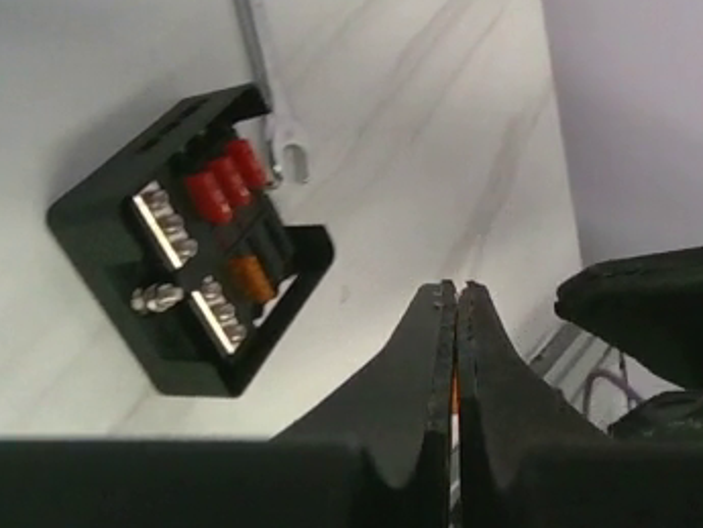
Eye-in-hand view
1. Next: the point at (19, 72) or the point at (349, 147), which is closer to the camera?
the point at (19, 72)
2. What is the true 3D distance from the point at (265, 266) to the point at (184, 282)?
4.5 centimetres
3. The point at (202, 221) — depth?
29.1 centimetres
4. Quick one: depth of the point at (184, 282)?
28.2 centimetres
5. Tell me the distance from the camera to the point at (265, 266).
32.0 centimetres
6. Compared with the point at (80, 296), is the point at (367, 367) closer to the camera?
yes
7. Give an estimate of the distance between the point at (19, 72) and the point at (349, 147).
18.8 centimetres
